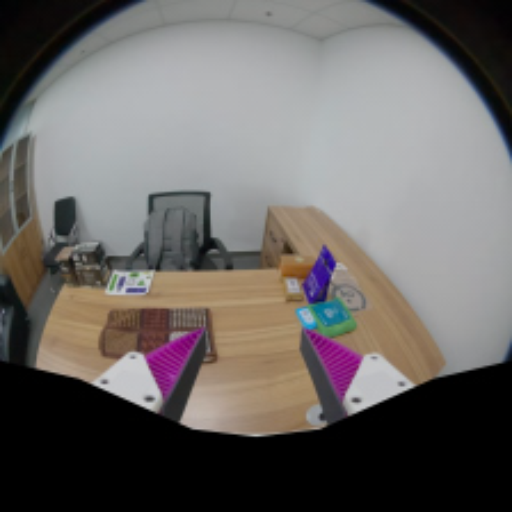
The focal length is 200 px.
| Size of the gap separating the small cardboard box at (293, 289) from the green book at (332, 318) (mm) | 57 mm |
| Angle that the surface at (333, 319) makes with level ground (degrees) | 6° |
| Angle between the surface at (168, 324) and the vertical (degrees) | 88° |
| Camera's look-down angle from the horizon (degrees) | 34° |
